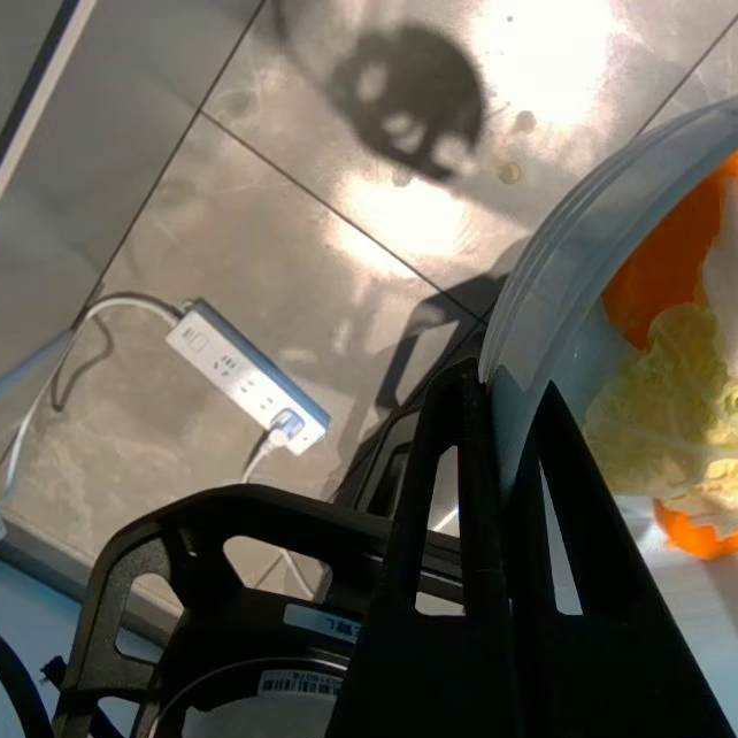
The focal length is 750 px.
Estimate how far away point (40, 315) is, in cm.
66.1
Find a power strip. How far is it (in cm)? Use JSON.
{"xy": [213, 346], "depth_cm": 84.9}
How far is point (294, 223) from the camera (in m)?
0.81
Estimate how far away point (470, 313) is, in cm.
85.0
